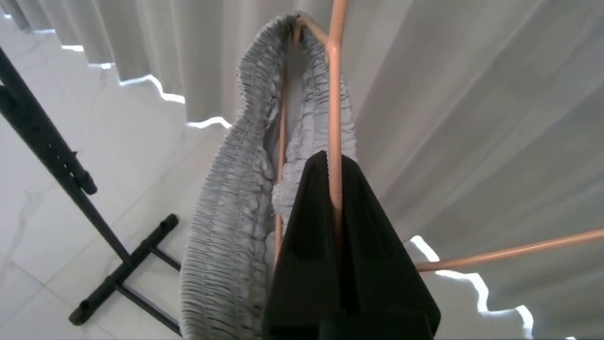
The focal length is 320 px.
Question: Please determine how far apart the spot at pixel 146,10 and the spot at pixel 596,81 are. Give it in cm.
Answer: approximately 125.8 cm

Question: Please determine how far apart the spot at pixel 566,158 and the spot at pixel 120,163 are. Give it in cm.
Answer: approximately 137.8 cm

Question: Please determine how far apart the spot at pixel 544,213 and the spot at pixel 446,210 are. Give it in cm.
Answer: approximately 24.8 cm

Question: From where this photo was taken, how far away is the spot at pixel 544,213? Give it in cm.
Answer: approximately 80.8 cm

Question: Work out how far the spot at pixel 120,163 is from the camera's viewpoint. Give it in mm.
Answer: approximately 1183 mm

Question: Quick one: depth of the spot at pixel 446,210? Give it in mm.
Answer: approximately 974 mm

